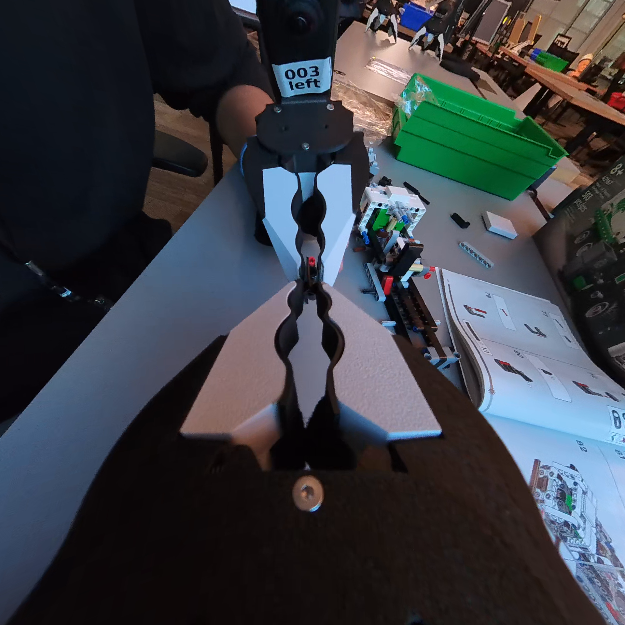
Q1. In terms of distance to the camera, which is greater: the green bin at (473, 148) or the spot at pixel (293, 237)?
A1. the green bin at (473, 148)

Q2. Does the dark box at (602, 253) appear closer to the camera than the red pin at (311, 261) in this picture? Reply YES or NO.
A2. NO

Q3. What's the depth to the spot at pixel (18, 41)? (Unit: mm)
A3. approx. 169 mm

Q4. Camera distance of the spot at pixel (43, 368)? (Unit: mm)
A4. approx. 255 mm

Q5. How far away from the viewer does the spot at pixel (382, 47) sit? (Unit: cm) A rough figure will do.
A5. approx. 109 cm

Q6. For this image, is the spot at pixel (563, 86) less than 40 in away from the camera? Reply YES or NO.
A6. NO

